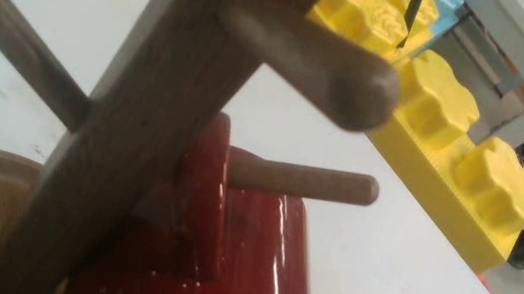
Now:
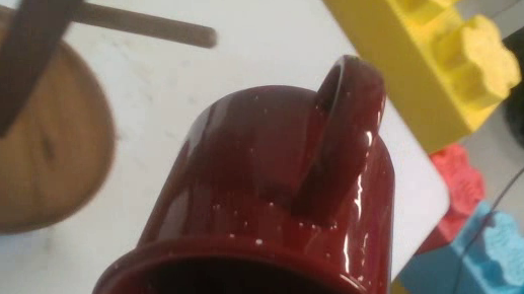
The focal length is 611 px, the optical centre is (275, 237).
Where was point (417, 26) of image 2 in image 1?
[434, 151]
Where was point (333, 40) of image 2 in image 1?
[380, 170]
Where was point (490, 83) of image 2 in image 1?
[519, 207]
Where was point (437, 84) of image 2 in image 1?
[462, 210]
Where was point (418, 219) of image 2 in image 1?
out of view
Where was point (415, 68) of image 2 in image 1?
[435, 194]
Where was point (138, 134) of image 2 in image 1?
out of view
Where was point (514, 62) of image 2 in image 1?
out of view
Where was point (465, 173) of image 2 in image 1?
out of view
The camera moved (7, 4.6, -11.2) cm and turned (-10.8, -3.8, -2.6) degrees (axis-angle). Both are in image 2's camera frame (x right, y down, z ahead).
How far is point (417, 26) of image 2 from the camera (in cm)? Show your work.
Match in image 1: (434, 151)
Lens distortion: small
Corrected for the turn = (434, 151) rotated by (10.8, 3.8, 2.6) degrees = (493, 35)
Disparity in x = 493 - 417 = 76 px
Pixels from centre = 493 - 275 = 218 px
Depth = (focal length * move right - pixels from centre * move ahead) / disparity = (611 * 7 - 218 * (-11.2)) / 76 = (4277 - (-2441.6)) / 76 = 6718.6 / 76 = 88.4 cm
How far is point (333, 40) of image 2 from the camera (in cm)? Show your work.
Match in image 1: (380, 170)
Lens distortion: small
Corrected for the turn = (380, 170) rotated by (10.8, 3.8, 2.6) degrees = (433, 54)
Disparity in x = 433 - 333 = 100 px
Pixels from centre = 433 - 275 = 158 px
Depth = (focal length * move right - pixels from centre * move ahead) / disparity = (611 * 7 - 158 * (-11.2)) / 100 = (4277 - (-1769.6)) / 100 = 6046.6 / 100 = 60.5 cm
